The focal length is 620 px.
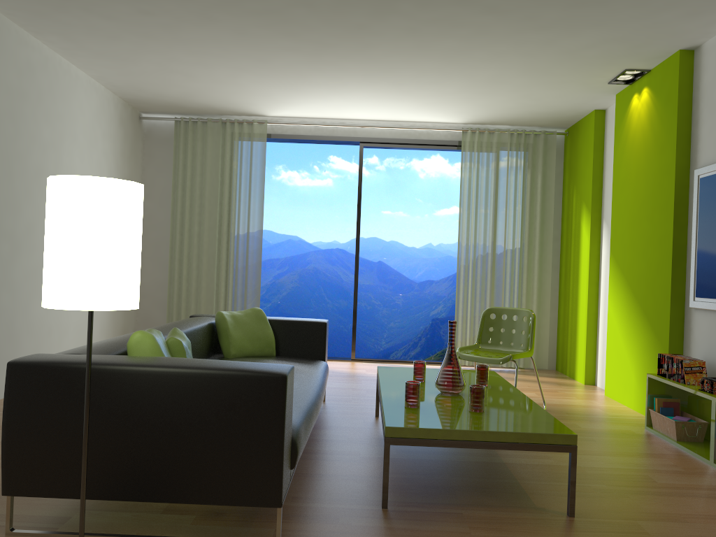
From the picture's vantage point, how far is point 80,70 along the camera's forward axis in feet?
17.5

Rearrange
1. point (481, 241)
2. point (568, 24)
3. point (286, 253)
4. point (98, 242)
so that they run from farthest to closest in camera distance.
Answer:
point (286, 253), point (481, 241), point (568, 24), point (98, 242)

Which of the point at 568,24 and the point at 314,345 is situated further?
the point at 314,345

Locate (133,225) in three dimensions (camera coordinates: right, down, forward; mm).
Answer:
(-693, -133, 1913)

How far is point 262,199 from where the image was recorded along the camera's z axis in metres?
6.72

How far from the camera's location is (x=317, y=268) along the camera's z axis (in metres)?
13.0

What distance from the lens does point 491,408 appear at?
3049mm

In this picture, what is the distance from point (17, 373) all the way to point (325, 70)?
3630mm

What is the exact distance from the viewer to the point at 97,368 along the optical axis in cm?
220

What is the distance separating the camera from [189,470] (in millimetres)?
2192

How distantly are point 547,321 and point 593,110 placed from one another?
2.22 metres

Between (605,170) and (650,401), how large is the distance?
8.21ft

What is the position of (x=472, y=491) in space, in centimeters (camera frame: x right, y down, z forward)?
(53, 103, 286)

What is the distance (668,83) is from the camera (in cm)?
449

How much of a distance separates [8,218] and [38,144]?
69cm

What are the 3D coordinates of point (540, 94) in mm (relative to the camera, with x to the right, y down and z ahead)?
(1630, -1549, 5529)

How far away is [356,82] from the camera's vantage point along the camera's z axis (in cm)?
539

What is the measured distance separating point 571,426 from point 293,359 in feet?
6.43

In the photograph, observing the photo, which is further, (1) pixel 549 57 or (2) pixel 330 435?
(1) pixel 549 57

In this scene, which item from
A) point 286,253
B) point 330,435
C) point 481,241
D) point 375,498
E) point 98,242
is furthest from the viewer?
point 286,253

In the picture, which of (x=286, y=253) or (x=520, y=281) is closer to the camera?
(x=520, y=281)

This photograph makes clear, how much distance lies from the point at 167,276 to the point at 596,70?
475cm

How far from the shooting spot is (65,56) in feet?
16.4
